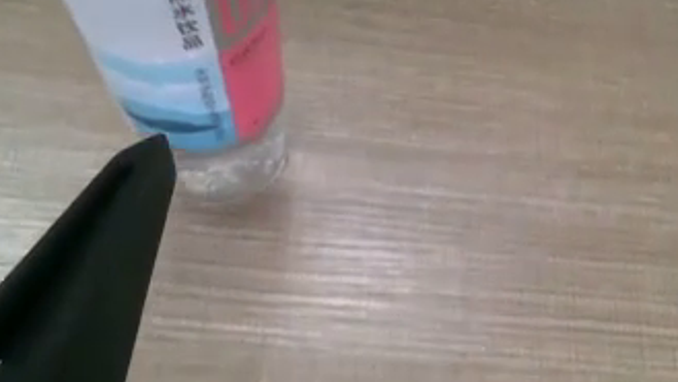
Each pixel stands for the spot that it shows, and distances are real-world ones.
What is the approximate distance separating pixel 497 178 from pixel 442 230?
36 mm

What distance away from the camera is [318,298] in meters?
0.264

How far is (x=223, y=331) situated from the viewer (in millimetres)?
257

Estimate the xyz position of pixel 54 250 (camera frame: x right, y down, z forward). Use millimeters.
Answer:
(-38, 8, 92)

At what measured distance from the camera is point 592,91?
310mm

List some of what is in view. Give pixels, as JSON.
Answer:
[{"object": "counter", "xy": [507, 356]}, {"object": "water bottle", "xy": [170, 5]}]

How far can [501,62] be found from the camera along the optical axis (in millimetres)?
313

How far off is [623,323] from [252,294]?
0.151 metres

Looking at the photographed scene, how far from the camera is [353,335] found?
25.7 centimetres

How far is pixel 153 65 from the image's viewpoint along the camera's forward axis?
0.183 metres

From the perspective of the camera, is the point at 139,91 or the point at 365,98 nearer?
the point at 139,91

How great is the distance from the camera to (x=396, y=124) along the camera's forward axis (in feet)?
0.979

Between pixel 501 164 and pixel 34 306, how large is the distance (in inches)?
9.30

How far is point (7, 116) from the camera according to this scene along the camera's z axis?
0.296 meters

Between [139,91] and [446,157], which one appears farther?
[446,157]

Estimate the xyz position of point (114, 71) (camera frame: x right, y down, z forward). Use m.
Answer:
(-0.062, -0.033, 0.191)

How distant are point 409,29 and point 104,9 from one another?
18.1 centimetres
